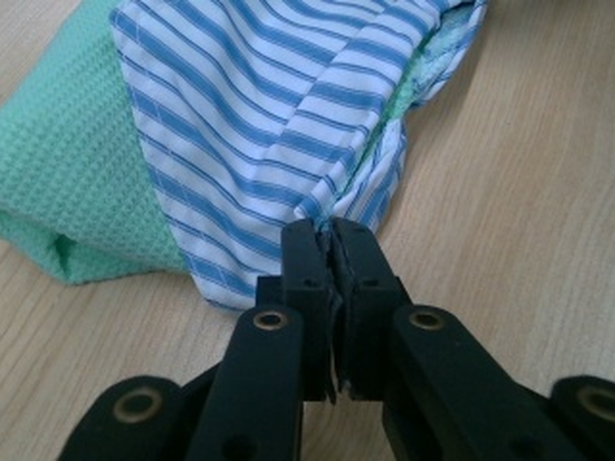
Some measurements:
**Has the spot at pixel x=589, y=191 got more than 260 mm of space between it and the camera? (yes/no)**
No.

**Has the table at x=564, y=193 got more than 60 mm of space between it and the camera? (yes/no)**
Yes.

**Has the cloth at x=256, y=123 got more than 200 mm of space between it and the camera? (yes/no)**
No.

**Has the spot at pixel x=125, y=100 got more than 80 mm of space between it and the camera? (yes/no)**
Yes.

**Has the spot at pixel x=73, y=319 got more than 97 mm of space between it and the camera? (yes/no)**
Yes.

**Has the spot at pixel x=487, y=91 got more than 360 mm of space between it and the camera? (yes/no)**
No.

